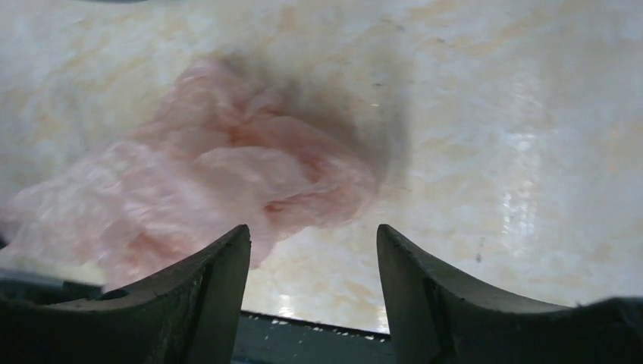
Q1. For this image, determine the depth of the spot at pixel (157, 245). Use a full sentence.
A1. The range from the camera to the spot at pixel (157, 245) is 22.7 centimetres.

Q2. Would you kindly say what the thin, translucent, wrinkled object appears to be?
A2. It appears to be a plastic bag.

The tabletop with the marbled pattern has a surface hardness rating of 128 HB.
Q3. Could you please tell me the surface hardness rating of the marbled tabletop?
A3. The marbled tabletop has a surface hardness rating of 128 HB.

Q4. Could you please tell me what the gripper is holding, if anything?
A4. Nothing, it's empty.

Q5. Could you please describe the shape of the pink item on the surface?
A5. It has an irregular, crumpled shape.

Q6. what is distance of the spot at pixel (411, 168) to the camera
Use a full sentence.
A6. The z-distance from the camera to the spot at pixel (411, 168) is 25.4 centimetres.

Q7. If you measured straight from the bag @ (205, 189) to the spot at pixel (155, 174) with a ruler, what would you get? Use a full sentence.
A7. The distance separating the bag @ (205, 189) and the spot at pixel (155, 174) is roughly 3.8 centimetres.

Q8. Which is nearer to the camera, would you say: the bag @ (205, 189) or the spot at pixel (340, 267)? Use a full sentence.
A8. The nearer to the camera, of the bag @ (205, 189) and the spot at pixel (340, 267), is the bag @ (205, 189).

